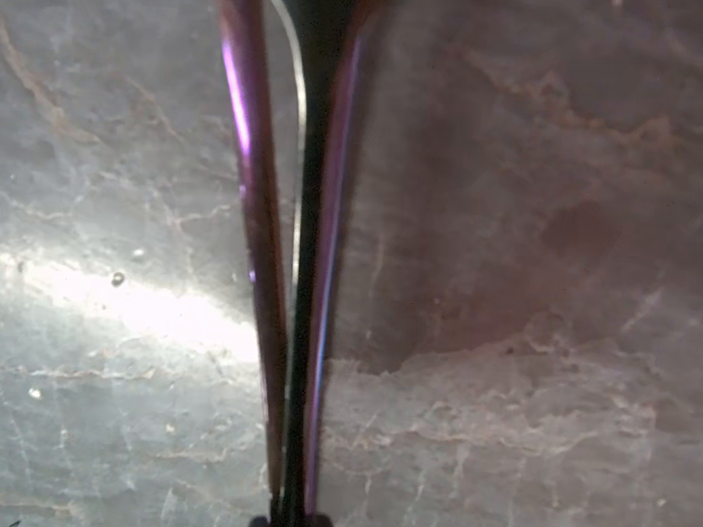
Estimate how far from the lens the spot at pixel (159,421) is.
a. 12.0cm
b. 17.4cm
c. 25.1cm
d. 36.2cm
a. 12.0cm
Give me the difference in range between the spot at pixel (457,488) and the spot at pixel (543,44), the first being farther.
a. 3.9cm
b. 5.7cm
a. 3.9cm
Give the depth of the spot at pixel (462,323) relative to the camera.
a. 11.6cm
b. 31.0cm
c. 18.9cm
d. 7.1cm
a. 11.6cm
